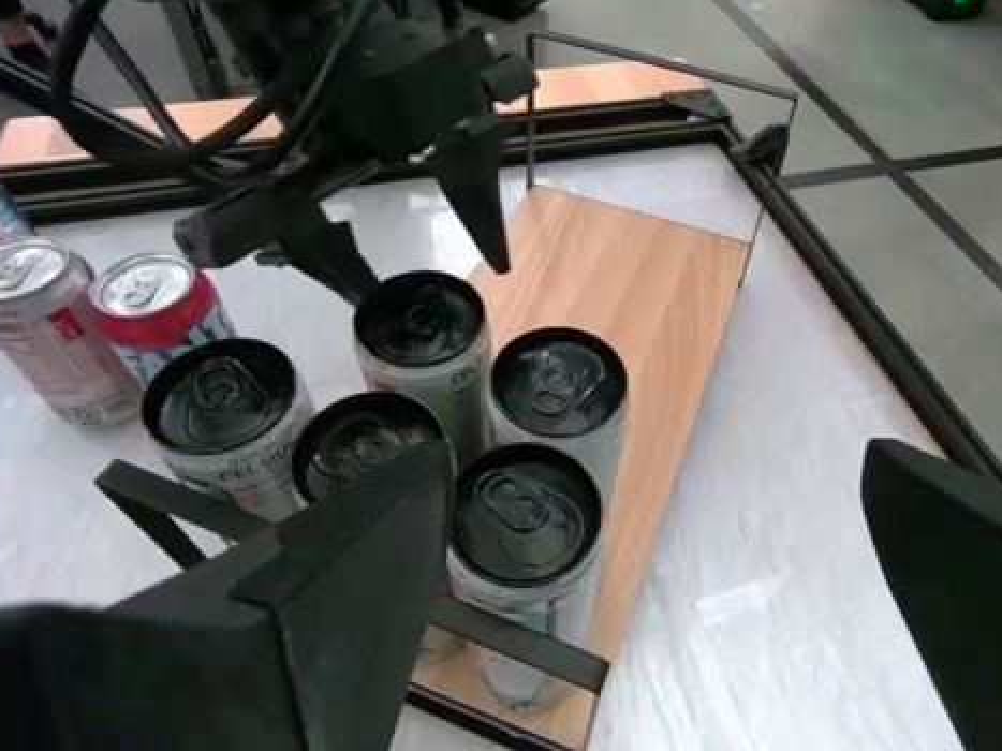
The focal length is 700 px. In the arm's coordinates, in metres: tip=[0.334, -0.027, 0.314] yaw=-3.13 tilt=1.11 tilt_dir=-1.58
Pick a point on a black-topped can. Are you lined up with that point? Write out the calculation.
Black-topped can: pixel (226, 398)
Going straight down, the gripper lands: below the picture
Error right in the picture ≈ -0.148 m
Error up in the picture ≈ 0.106 m
Picture right, in the arm's axes = (cos(yaw), sin(yaw)) = (cos(-3.13), sin(-3.13)) = (-1.000, -0.012)
Picture up, in the arm's axes = (-sin(yaw), cos(yaw)) = (0.012, -1.000)
Move = error right × picture right + error up × picture up = -0.148 × (-1.000, -0.012) + 0.106 × (0.012, -1.000) = (0.149, -0.104) m
Target = tip + move = (0.334, -0.027) + (0.149, -0.104) = (0.483, -0.131) m
Length of the move = √(0.149² + (-0.104)²) = 0.182 m
Lined up (within 0.02 m)? 0.182 ≥ 0.02, so no
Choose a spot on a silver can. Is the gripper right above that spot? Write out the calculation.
Silver can: pixel (26, 277)
Going straight down, the gripper lands: below the picture
Error right in the picture ≈ -0.334 m
Error up in the picture ≈ 0.242 m
Picture right, in the arm's axes = (cos(yaw), sin(yaw)) = (cos(-3.13), sin(-3.13)) = (-1.000, -0.012)
Picture up, in the arm's axes = (-sin(yaw), cos(yaw)) = (0.012, -1.000)
Move = error right × picture right + error up × picture up = -0.334 × (-1.000, -0.012) + 0.242 × (0.012, -1.000) = (0.337, -0.238) m
Target = tip + move = (0.334, -0.027) + (0.337, -0.238) = (0.671, -0.265) m
Length of the move = √(0.337² + (-0.238)²) = 0.413 m
Lined up (within 0.02 m)? 0.413 ≥ 0.02, so no
